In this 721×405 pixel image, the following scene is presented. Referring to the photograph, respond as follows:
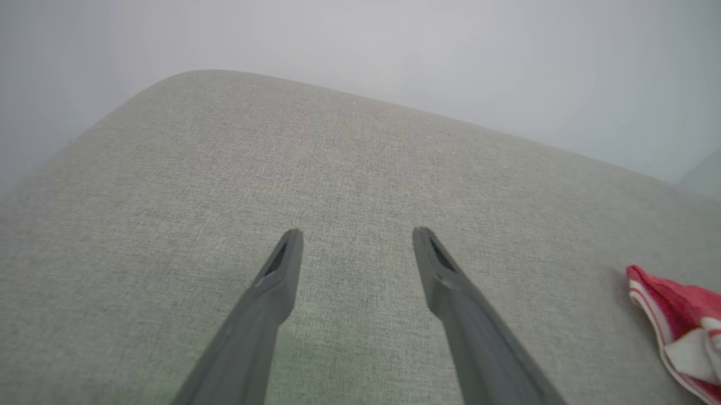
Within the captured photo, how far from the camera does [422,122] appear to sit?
0.31 metres

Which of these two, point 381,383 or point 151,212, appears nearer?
point 381,383

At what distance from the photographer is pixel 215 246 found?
16.0 centimetres

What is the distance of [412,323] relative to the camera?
0.15 meters

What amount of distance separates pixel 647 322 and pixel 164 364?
11.18 inches

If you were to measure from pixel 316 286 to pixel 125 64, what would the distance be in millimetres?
544

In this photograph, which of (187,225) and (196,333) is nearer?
(196,333)

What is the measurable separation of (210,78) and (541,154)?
1.239ft

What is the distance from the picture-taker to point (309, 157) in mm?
230

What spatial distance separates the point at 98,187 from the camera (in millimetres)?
177

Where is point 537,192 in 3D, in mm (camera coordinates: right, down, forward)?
(163, 0, 248)

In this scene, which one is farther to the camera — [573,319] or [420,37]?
[420,37]

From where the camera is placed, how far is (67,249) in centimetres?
14.4

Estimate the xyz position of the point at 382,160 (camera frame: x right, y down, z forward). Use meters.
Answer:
(0.022, -0.029, 0.243)

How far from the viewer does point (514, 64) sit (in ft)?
1.45

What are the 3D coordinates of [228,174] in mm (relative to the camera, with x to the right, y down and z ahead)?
(-94, -13, 202)

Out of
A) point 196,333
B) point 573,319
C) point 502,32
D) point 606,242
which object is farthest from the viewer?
point 502,32

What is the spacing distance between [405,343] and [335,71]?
1.417 feet

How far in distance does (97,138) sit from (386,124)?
0.25 meters

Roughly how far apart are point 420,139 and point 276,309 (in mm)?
235

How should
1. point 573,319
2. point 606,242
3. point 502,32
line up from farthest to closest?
1. point 502,32
2. point 606,242
3. point 573,319

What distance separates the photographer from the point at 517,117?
0.50 metres

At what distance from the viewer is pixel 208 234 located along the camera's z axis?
0.16 metres
